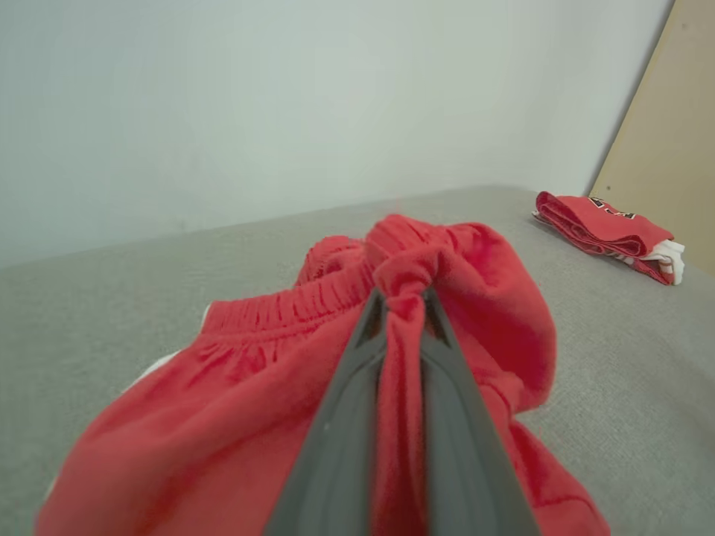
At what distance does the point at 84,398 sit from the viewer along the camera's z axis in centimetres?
17.8

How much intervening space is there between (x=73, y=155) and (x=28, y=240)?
112 mm

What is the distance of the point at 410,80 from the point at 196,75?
0.338 m

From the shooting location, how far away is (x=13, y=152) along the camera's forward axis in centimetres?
40.1

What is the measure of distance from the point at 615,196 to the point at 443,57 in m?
0.848

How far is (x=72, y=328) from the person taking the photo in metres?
0.219

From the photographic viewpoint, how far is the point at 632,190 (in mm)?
1071

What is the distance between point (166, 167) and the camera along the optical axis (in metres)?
0.487

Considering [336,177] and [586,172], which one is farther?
[586,172]

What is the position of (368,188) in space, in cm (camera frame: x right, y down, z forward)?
(2.1, -14.5, 67.4)

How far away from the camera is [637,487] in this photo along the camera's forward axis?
17.1 centimetres

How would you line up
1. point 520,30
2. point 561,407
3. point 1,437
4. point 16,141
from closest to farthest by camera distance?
point 1,437 → point 561,407 → point 16,141 → point 520,30

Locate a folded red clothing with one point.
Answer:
(608, 231)

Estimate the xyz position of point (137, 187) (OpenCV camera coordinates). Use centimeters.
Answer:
(-27.2, -10.0, 48.1)

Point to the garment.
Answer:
[447,296]

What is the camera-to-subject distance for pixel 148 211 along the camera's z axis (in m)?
0.500

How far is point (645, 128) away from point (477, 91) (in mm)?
689

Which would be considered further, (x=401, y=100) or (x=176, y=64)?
(x=401, y=100)

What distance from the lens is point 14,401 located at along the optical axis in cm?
17.2
